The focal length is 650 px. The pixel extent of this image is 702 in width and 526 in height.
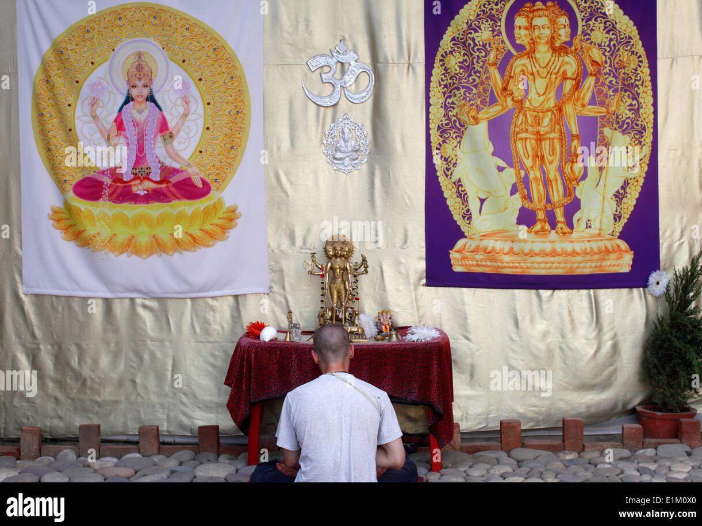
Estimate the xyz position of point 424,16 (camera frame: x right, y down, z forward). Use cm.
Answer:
(57, -192, 505)

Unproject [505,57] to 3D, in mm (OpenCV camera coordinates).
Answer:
(1192, -1590, 5037)

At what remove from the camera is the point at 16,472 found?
423cm

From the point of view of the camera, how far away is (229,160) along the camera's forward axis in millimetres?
5035

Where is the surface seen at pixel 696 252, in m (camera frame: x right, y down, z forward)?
(2.73, -0.08, 5.15)

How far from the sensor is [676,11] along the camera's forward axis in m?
5.11

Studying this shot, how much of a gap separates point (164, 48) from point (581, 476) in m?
4.28

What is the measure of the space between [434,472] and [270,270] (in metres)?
1.95

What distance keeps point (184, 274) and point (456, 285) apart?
82.9 inches

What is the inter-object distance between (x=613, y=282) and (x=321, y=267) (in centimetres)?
229

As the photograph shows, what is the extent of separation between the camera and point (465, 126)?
5056mm

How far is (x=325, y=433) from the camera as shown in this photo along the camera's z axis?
2479 millimetres

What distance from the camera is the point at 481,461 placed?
14.7 ft

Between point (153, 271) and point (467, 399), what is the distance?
2638 mm

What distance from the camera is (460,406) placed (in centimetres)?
507

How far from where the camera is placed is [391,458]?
263 cm

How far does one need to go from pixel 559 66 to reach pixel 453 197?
1.30m

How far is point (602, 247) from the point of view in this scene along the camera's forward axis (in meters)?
5.06
